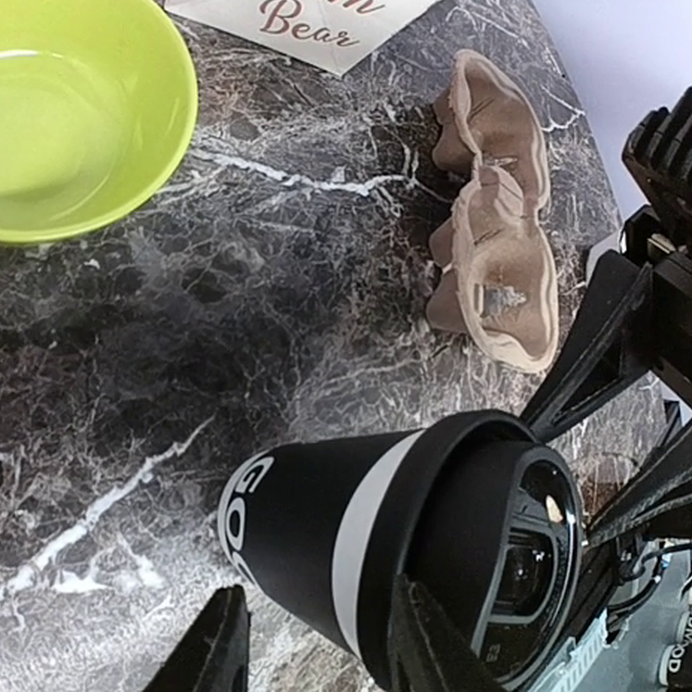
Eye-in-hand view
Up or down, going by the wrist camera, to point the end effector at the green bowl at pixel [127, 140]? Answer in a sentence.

For the fingers to point right at the green bowl at pixel [127, 140], the wrist-cam view says move up.

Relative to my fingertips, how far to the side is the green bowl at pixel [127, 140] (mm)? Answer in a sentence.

Compared with the fingertips, the green bowl at pixel [127, 140] sits off to the side by 71mm left.

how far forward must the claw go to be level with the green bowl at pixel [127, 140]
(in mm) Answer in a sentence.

Depth-wise, along the approach, the green bowl at pixel [127, 140] lies in front of the fingers by 128mm.

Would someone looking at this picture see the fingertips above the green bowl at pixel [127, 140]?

No.

